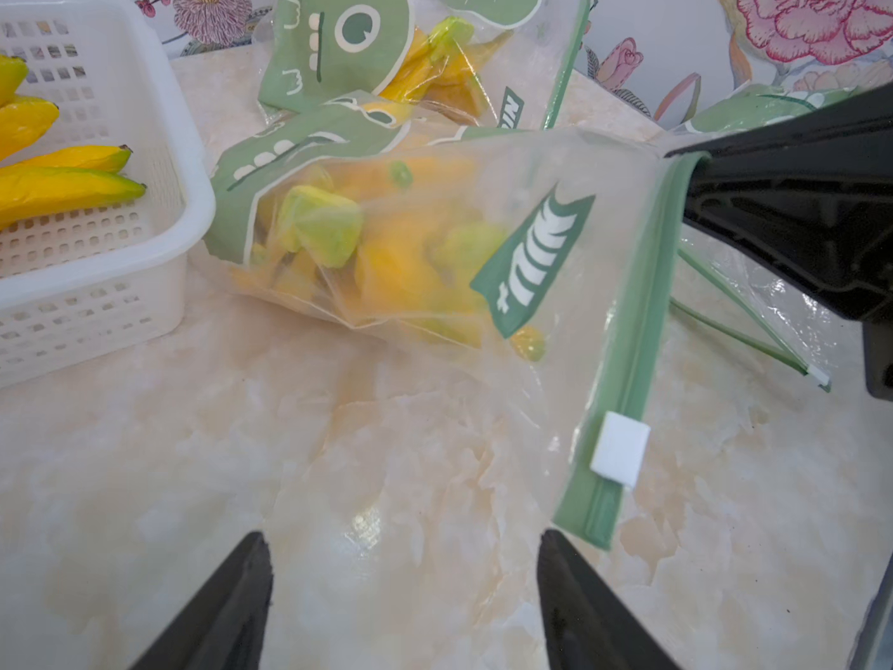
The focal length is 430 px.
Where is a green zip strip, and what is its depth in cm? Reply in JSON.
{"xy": [586, 513], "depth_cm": 10.2}
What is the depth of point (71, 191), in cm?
29.2
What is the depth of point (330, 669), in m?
0.20
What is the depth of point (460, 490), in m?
0.26
